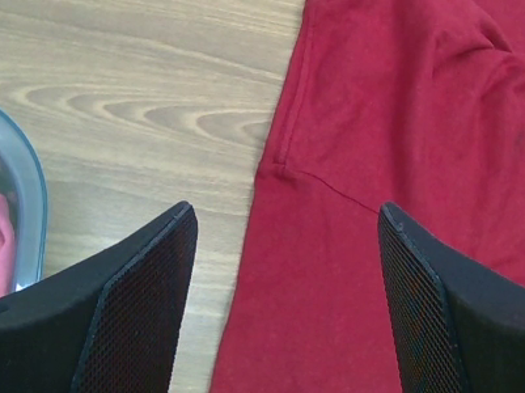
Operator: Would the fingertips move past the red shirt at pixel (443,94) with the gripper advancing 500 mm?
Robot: Yes.
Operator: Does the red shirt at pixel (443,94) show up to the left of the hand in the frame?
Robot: No.
